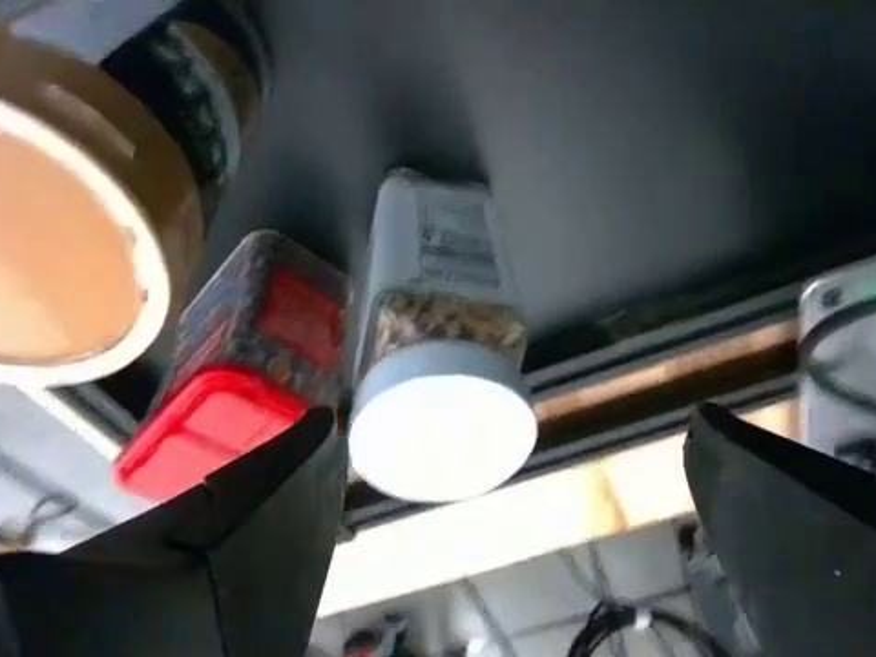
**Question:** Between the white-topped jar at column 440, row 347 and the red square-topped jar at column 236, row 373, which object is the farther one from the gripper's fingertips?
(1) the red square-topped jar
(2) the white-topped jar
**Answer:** 1

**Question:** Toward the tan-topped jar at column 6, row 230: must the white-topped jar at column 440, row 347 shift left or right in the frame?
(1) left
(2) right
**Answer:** 1

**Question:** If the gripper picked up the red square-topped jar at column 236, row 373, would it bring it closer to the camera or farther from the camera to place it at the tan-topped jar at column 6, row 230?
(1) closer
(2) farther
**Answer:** 1

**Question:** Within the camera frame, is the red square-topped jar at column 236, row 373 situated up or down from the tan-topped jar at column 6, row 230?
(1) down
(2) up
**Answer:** 1

